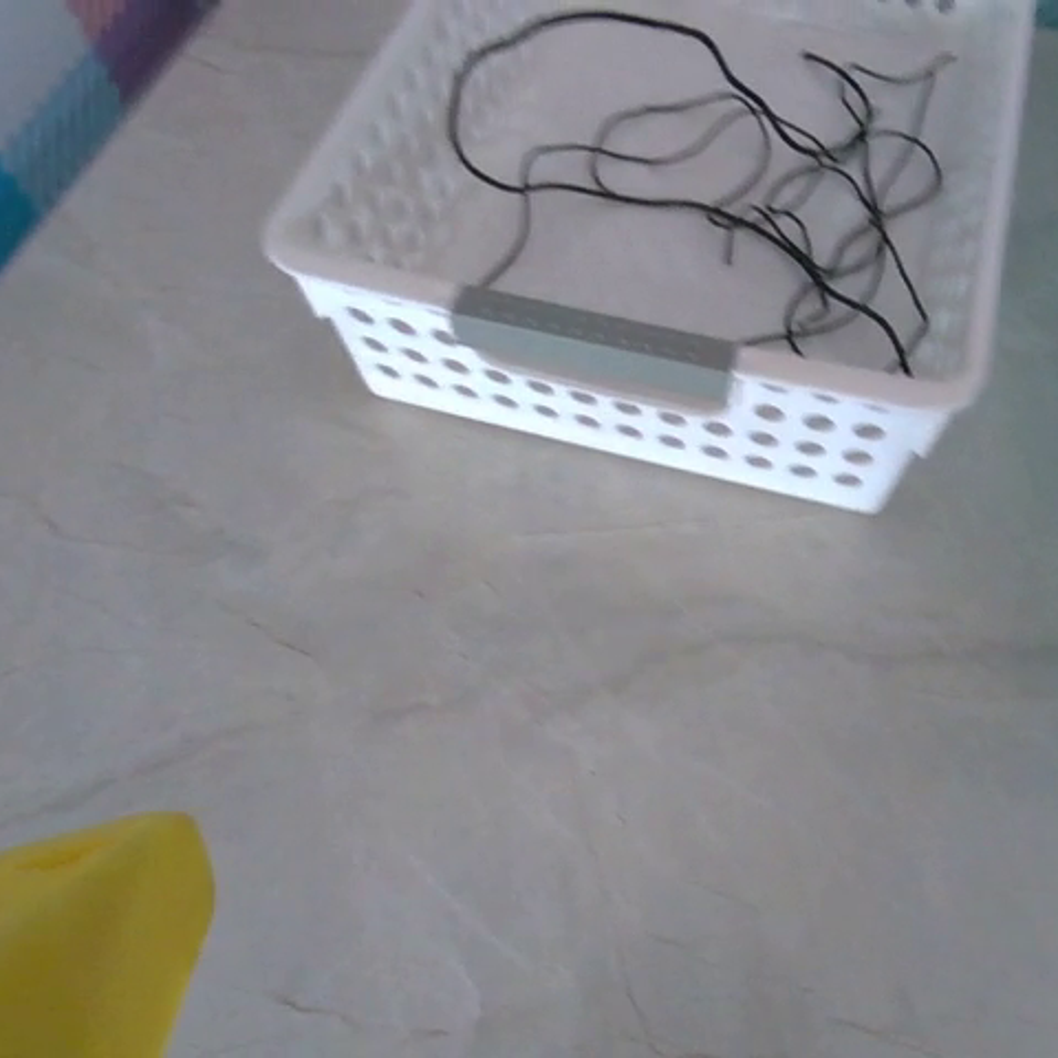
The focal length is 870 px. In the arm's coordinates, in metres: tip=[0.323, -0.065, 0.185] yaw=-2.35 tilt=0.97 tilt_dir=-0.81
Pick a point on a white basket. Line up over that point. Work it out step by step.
White basket: pixel (380, 230)
Spot straight below the gripper: (621, 957)
Offset right in the image ~ -0.085 m
Offset up in the image ~ 0.228 m
Image right, in the arm's axes = (cos(yaw), sin(yaw)) = (cos(-2.35), sin(-2.35)) = (-0.703, -0.711)
Image up, in the arm's axes = (-sin(yaw), cos(yaw)) = (0.711, -0.703)
Move = offset right * image right + offset up * image up = -0.085 * (-0.703, -0.711) + 0.228 * (0.711, -0.703) = (0.222, -0.100) m
Goal = tip + move = (0.323, -0.065) + (0.222, -0.100) = (0.545, -0.165) m
Distance to move = sqrt(0.222**2 + (-0.100)**2) = 0.243 m
Lined up already (within 0.02 m)? 0.243 >= 0.02, so no
